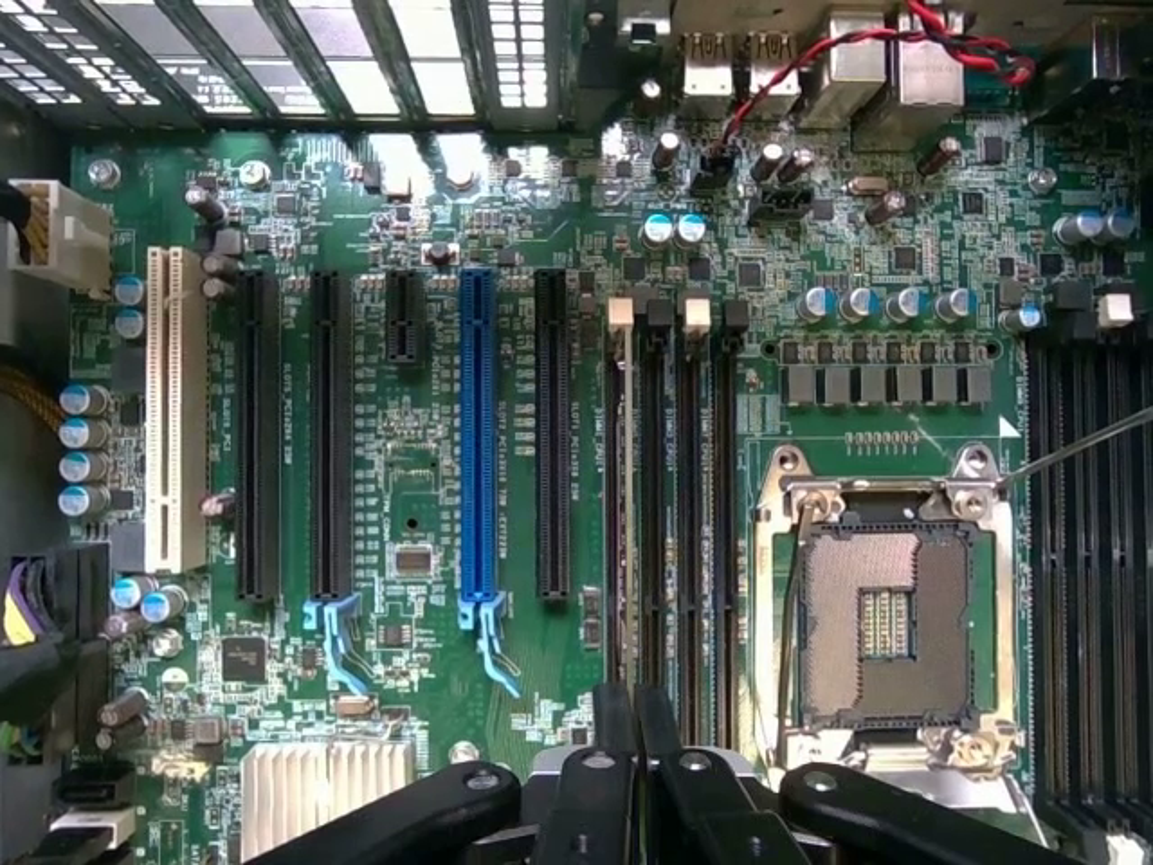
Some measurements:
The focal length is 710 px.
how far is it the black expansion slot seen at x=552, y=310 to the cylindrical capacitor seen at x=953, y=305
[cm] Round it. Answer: about 11 centimeters
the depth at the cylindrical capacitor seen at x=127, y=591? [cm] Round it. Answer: about 19 centimeters
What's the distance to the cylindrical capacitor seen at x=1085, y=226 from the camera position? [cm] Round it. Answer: about 20 centimeters
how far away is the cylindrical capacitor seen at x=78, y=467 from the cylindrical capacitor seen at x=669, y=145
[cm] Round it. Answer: about 18 centimeters
